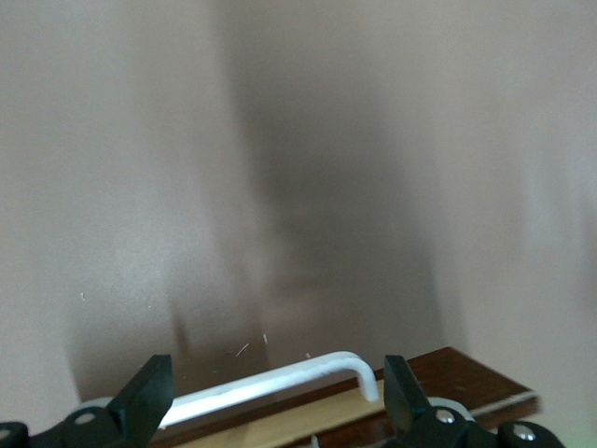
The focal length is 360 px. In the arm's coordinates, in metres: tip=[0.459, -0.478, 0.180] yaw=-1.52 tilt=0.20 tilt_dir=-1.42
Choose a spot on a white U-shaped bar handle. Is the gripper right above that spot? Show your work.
White U-shaped bar handle: at (189, 406)
Spot straight below the gripper: (252, 280)
Offset right in the image ≈ -0.046 m
Offset up in the image ≈ -0.041 m
Image right, in the arm's axes = (cos(yaw), sin(yaw)) = (cos(-1.52), sin(-1.52)) = (0.051, -0.999)
Image up, in the arm's axes = (-sin(yaw), cos(yaw)) = (0.999, 0.051)
Move = offset right × image right + offset up × image up = -0.046 × (0.051, -0.999) + (-0.041) × (0.999, 0.051) = (-0.043, 0.044) m
Goal = tip + move = (0.459, -0.478) + (-0.043, 0.044) = (0.416, -0.434) m
Distance to move = √((-0.043)² + 0.044²) = 0.062 m
Lined up (within 0.02 m)? 0.062 ≥ 0.02, so no
